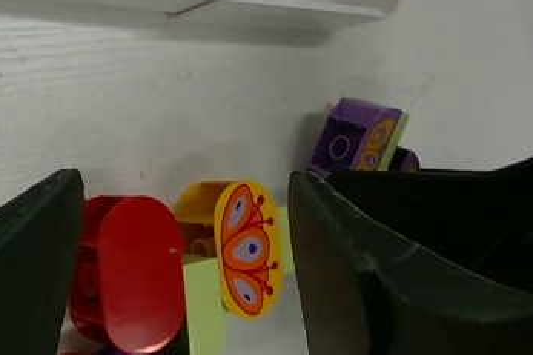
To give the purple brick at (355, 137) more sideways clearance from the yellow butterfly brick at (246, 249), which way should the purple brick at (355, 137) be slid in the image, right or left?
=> right
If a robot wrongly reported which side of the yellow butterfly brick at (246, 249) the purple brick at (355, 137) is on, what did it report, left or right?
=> left
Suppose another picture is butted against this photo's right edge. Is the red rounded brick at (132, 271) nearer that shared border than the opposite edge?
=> no
